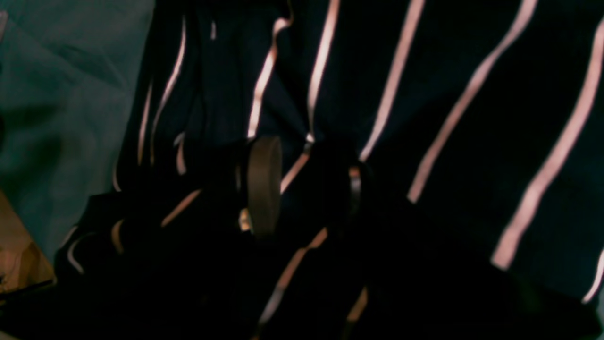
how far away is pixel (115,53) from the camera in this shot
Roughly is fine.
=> about 19cm
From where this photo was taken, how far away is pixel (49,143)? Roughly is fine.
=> about 22cm
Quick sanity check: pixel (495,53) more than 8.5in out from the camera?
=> no
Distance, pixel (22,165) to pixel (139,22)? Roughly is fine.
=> about 18cm
